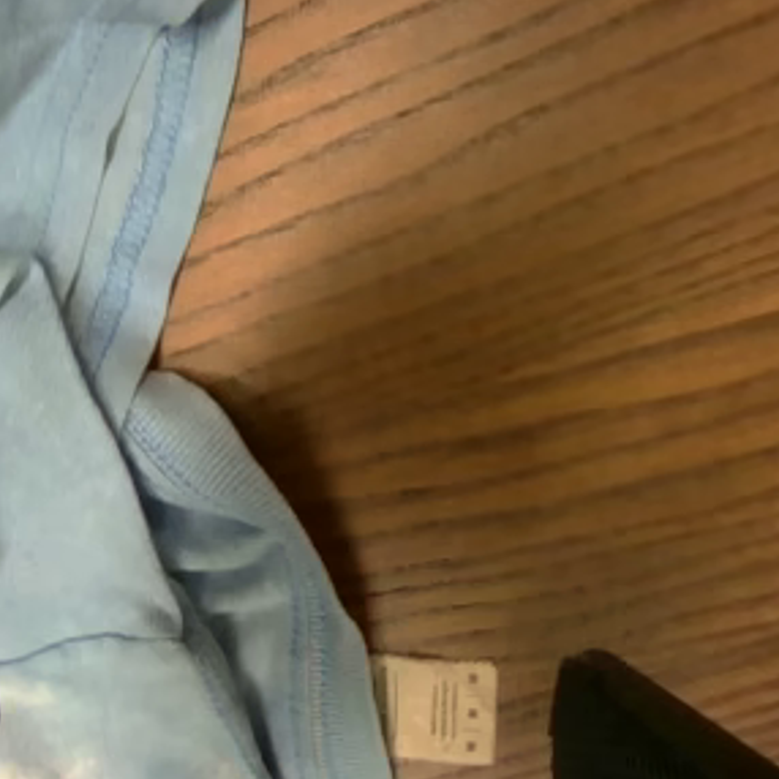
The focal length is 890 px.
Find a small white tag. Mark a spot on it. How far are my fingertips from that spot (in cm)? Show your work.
Where the fingertips would meet: pixel (267, 697), depth ≈ 9.5 cm
Small white tag: pixel (431, 693), depth ≈ 20.4 cm
Ahead = object depth - fingertip depth = 20.4 - 9.5 = 10.9 cm
Right of the fingertips ≈ 3.8 cm
Down from the fingertips ≈ 3.9 cm
Straight-line distance = √(ahead² + right² + down²) = √(10.9² + 3.8² + 3.9²) = 12.2 cm
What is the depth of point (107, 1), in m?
0.18
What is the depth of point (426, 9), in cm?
17.8
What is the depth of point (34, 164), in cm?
19.0
